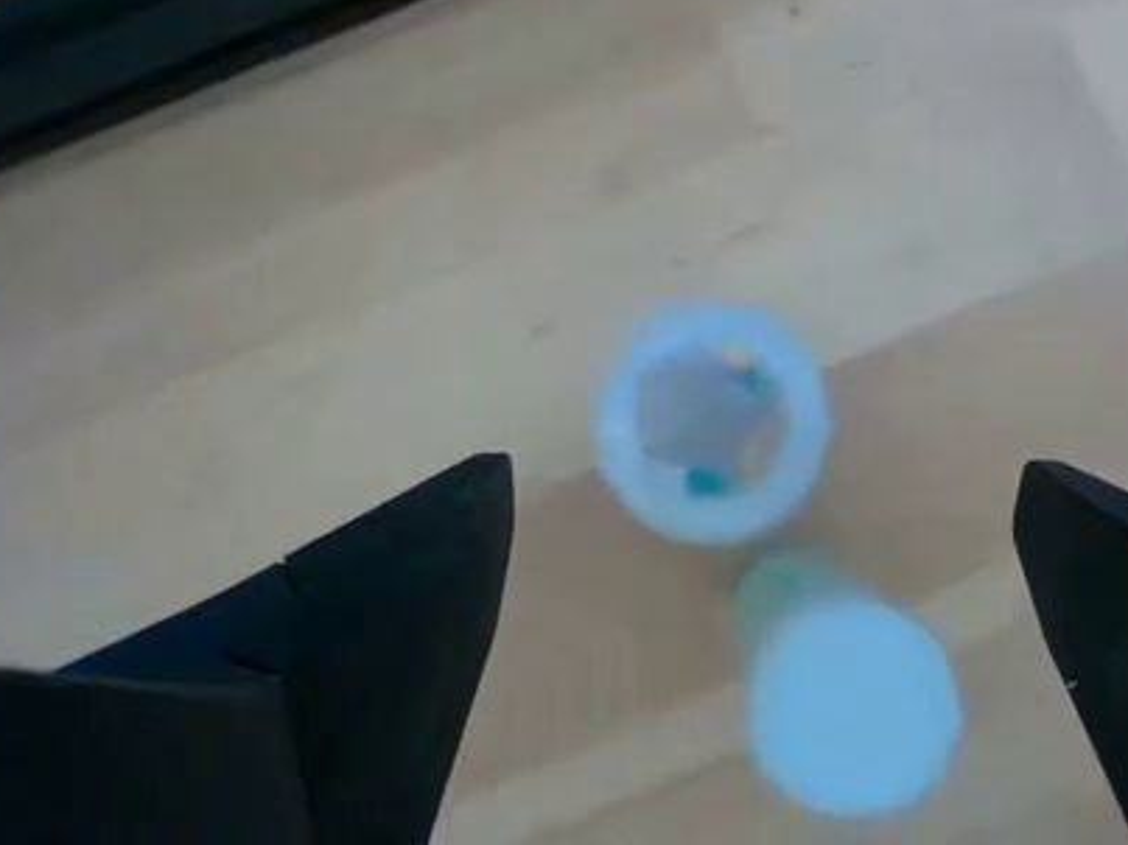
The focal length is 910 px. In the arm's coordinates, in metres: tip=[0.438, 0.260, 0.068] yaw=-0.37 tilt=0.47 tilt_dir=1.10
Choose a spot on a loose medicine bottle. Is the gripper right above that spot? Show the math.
Loose medicine bottle: at (712, 415)
Spot straight below the gripper: (762, 503)
Offset right in the picture ~ -0.007 m
Offset up in the picture ~ 0.011 m
Picture right, in the arm's axes = (cos(yaw), sin(yaw)) = (cos(-0.37), sin(-0.37)) = (0.932, -0.362)
Picture up, in the arm's axes = (-sin(yaw), cos(yaw)) = (0.362, 0.932)
Move = offset right * picture right + offset up * picture up = -0.007 * (0.932, -0.362) + 0.011 * (0.362, 0.932) = (-0.003, 0.013) m
New position = tip + move = (0.438, 0.260) + (-0.003, 0.013) = (0.435, 0.273) m
Length of the move = sqrt((-0.003)**2 + 0.013**2) = 0.013 m
Lined up (within 0.02 m)? 0.013 < 0.02, so yes
